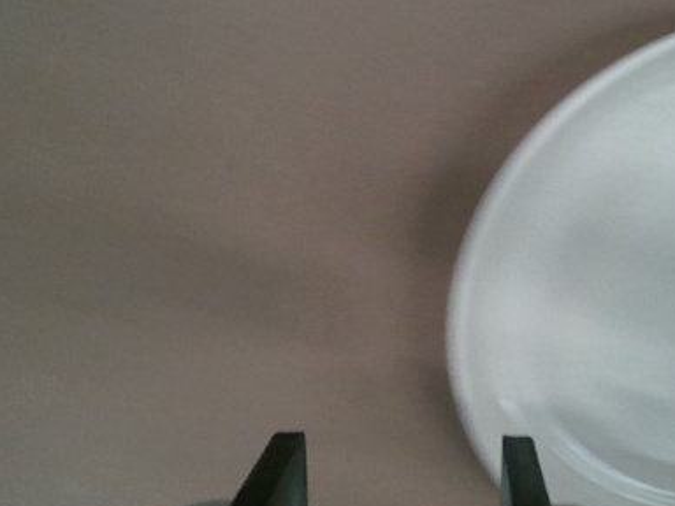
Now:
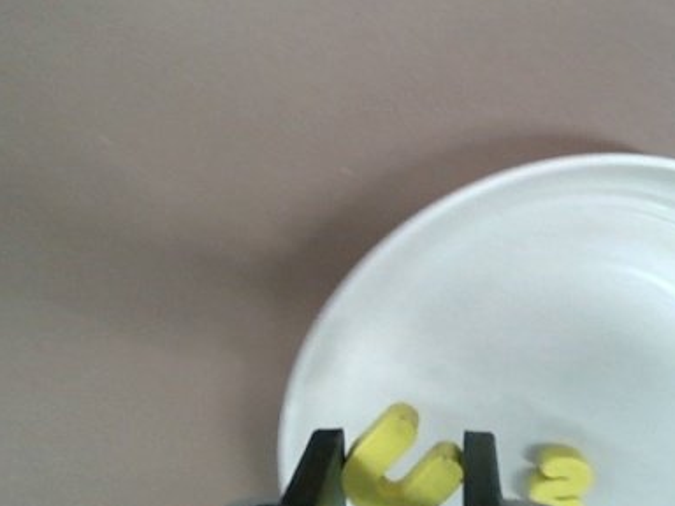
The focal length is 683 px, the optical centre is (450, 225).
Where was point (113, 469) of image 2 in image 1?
[305, 403]
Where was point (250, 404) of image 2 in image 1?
[418, 330]
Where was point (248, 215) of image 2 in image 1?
[389, 146]
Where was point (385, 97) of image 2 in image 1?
[504, 4]
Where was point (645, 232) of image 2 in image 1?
out of view
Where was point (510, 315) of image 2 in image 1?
[664, 208]
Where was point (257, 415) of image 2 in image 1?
[426, 339]
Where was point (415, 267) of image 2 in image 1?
[559, 171]
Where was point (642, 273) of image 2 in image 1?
out of view
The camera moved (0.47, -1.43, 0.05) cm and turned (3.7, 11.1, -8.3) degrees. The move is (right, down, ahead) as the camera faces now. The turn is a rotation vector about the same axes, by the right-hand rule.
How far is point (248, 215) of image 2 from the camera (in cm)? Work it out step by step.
In image 1: (389, 146)
Lens distortion: small
Corrected for the turn = (389, 146) rotated by (-3.7, -11.1, 8.3) degrees = (262, 170)
Shift in y = 170 - 215 = -45 px
Pixels from centre = 170 - 225 = -55 px
Depth = (focal length × move down - pixels from centre × move ahead) / shift = (683 × (-1.43) - (-55) × 0.05) / (-45) = (-976.69 - (-2.75)) / (-45) = -973.94 / (-45) = 21.6 cm
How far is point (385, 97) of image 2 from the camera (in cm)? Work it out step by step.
In image 1: (504, 4)
Lens distortion: small
Corrected for the turn = (504, 4) rotated by (-3.7, -11.1, 8.3) degrees = (400, 52)
Shift in y = 52 - 97 = -45 px
Pixels from centre = 52 - 225 = -173 px
Depth = (focal length × move down - pixels from centre × move ahead) / shift = (683 × (-1.43) - (-173) × 0.05) / (-45) = (-976.69 - (-8.65)) / (-45) = -968.04 / (-45) = 21.5 cm
